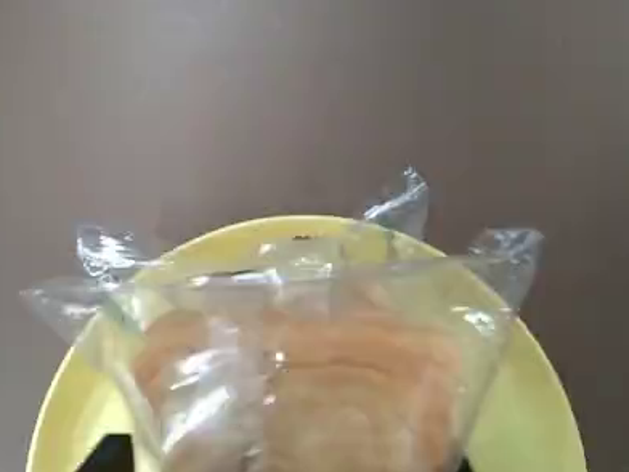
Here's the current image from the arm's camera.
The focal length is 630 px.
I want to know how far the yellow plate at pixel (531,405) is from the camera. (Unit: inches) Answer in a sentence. The yellow plate at pixel (531,405) appears at a camera distance of 8.5 inches.
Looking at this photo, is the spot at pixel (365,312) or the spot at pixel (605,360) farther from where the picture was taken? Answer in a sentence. Between the spot at pixel (365,312) and the spot at pixel (605,360), the greater distance from the camera belongs to the spot at pixel (605,360).
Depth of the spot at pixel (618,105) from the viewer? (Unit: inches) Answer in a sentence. The spot at pixel (618,105) is at a depth of 9.9 inches.
